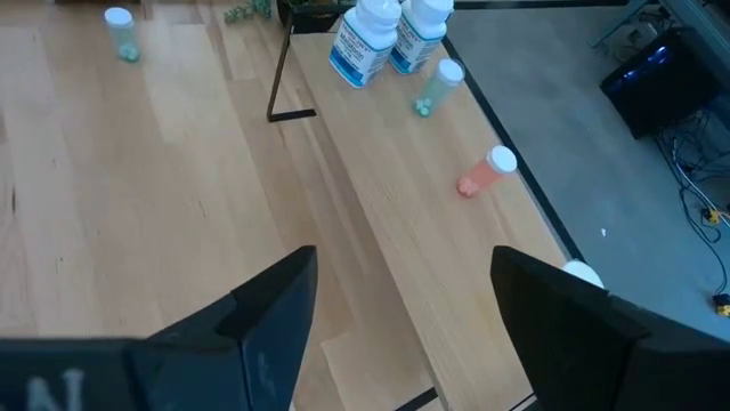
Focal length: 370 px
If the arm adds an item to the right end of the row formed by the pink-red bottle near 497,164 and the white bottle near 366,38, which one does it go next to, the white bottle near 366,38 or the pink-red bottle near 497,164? The pink-red bottle
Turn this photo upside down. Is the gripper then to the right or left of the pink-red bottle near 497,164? Right
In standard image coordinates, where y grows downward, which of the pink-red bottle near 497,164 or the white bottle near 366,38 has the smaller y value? The white bottle
